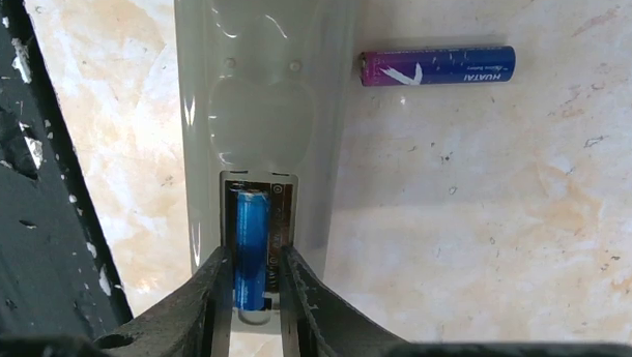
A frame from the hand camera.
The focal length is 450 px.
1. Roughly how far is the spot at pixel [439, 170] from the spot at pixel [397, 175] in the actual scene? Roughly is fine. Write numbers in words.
Fifteen millimetres.
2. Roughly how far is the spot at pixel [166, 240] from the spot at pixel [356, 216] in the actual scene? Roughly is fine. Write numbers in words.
Seventy-five millimetres.
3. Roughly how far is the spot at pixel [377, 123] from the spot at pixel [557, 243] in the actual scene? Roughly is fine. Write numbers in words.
Eighty-seven millimetres.
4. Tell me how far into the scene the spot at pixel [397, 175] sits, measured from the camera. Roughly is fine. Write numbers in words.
One hundred sixty-one millimetres.
